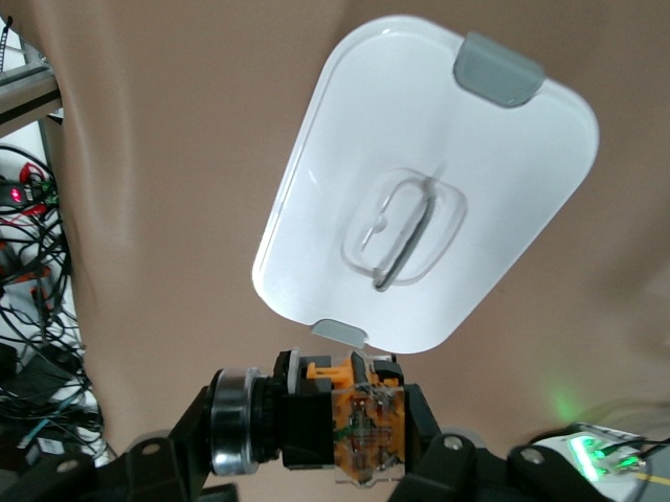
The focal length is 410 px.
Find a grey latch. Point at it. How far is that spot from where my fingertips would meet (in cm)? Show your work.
Where the fingertips would meet: at (310, 399), depth ≈ 16.4 cm
Grey latch: at (494, 72), depth ≈ 29.1 cm
Forward = object depth - fingertip depth = 29.1 - 16.4 = 12.7 cm
Right of the fingertips ≈ 12.4 cm
Down from the fingertips ≈ -19.0 cm
Total distance = √(forward² + right² + down²) = √(12.7² + 12.4² + (-19.0)²) = 26.0 cm
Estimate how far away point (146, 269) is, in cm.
64.4
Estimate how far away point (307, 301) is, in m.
0.447
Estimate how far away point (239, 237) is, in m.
0.595
